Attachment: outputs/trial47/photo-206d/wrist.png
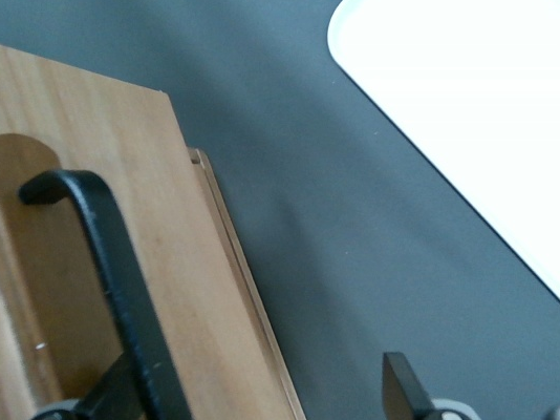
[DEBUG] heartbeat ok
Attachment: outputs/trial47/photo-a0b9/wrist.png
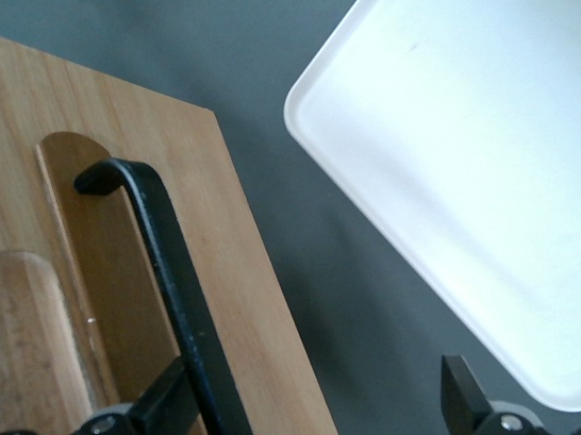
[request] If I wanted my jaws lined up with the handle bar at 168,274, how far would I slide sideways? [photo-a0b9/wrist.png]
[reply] left: 47 millimetres
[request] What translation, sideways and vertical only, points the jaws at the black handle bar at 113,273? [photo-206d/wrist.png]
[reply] left: 40 millimetres, up: 42 millimetres
